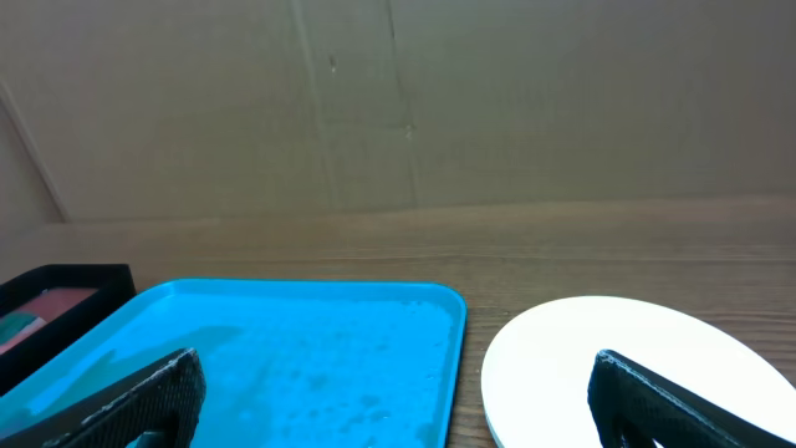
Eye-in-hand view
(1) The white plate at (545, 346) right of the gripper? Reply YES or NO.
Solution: YES
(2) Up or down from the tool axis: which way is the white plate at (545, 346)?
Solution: down
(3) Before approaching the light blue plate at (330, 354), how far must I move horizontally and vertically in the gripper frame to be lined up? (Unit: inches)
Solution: 2.4 inches left / 7.6 inches down
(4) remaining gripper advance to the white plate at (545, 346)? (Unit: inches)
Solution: 7.0 inches
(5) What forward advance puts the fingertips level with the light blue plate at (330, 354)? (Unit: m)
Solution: 0.216 meters
